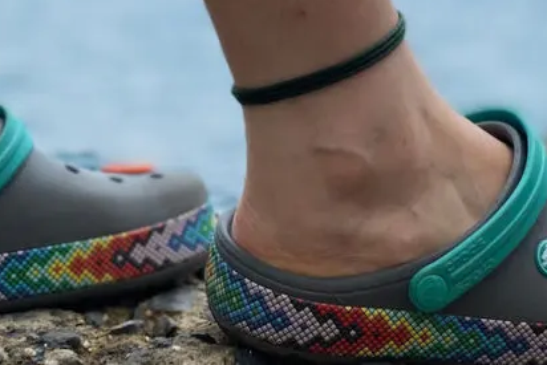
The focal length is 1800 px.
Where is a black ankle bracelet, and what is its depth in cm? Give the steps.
Pixel: (324, 73)
Endpoints: (243, 104), (406, 32)
Apparent size = √((406 - 243)² + (104 - 32)²) = 178 px
Physical size ≈ 8.7 cm
Depth = focal length · physical size / apparent size = 1800 · 8.7 / 178 = 88.0 cm
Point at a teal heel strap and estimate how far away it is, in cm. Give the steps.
Pixel: (491, 230)
Endpoints: (432, 311), (541, 142)
Apparent size = √((541 - 432)² + (311 - 142)²) = 201 px
Physical size ≈ 9.9 cm
Depth = focal length · physical size / apparent size = 1800 · 9.9 / 201 = 88.7 cm
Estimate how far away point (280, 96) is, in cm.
88.1
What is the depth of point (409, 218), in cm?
89.3
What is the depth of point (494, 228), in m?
0.896
